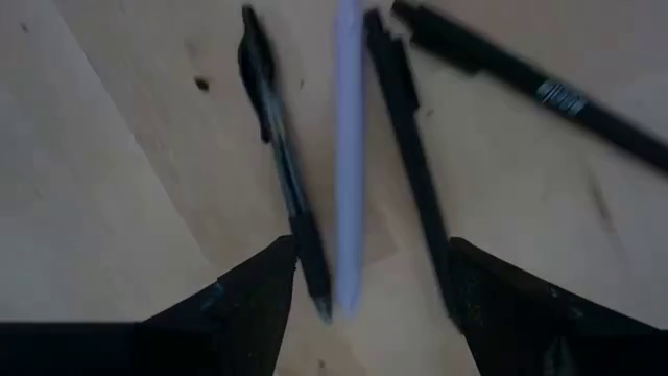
range to the pale lilac stick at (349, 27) from gripper tips = 90 mm
L/R of the dark pen at (256, 59) w.r.t. gripper = left
camera range to the dark pen at (256, 59) = 144 mm
